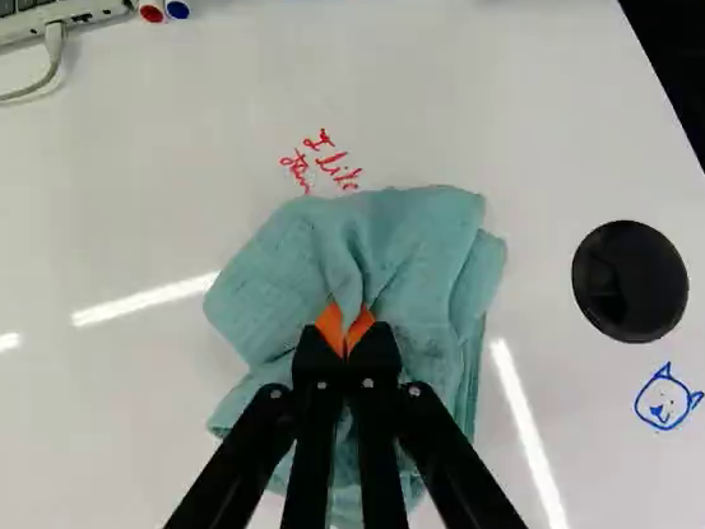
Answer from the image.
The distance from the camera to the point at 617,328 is 222 millimetres.
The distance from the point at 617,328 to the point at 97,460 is 377 millimetres.
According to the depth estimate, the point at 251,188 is 229 millimetres from the camera.
